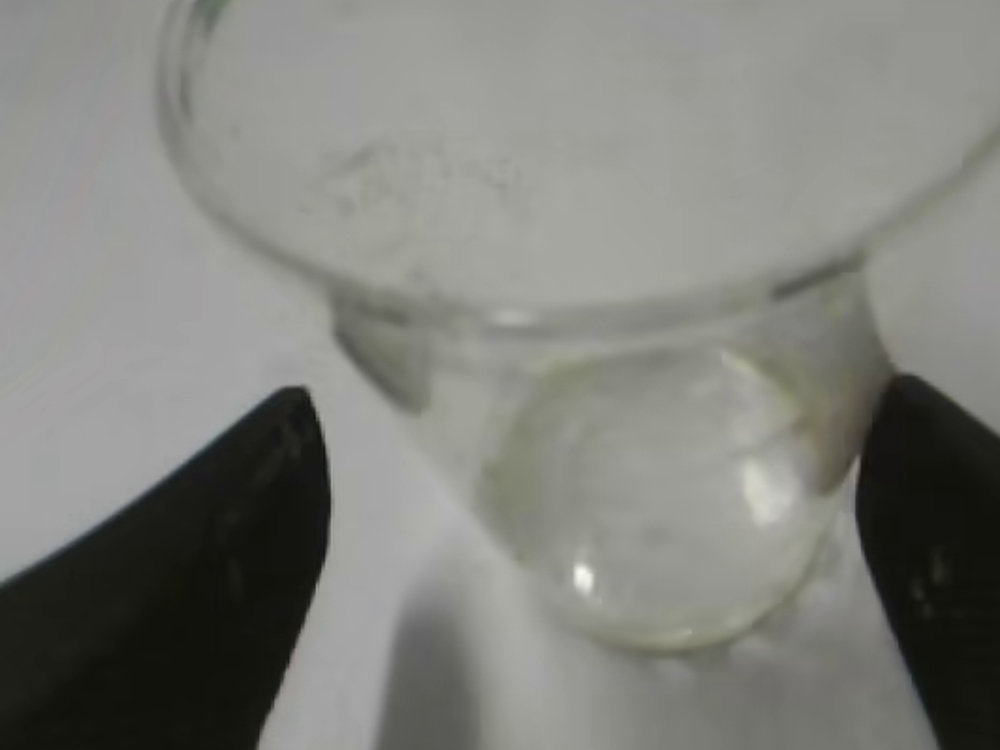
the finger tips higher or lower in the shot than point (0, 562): Higher.
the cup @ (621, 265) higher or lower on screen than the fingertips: Higher.
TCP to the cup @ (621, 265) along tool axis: 0.061 metres.
